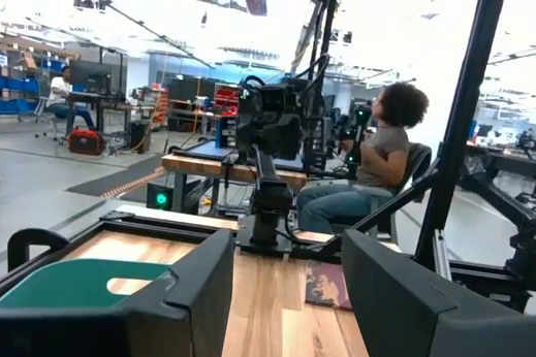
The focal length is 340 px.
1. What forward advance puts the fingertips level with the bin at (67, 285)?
I'd say 23.7 cm.
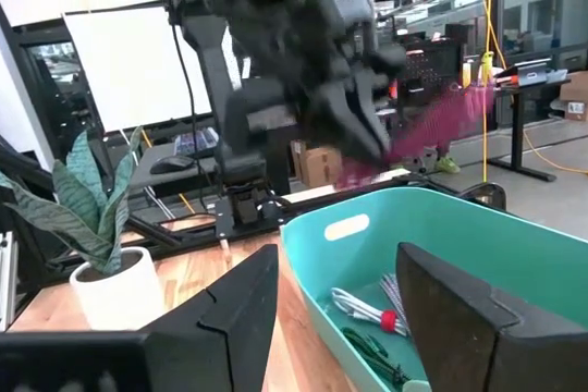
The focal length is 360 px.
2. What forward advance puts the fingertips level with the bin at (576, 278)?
I'd say 13.3 cm.
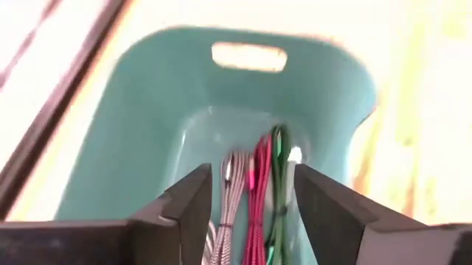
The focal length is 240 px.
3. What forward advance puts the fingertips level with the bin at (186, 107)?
I'd say 16.0 cm.
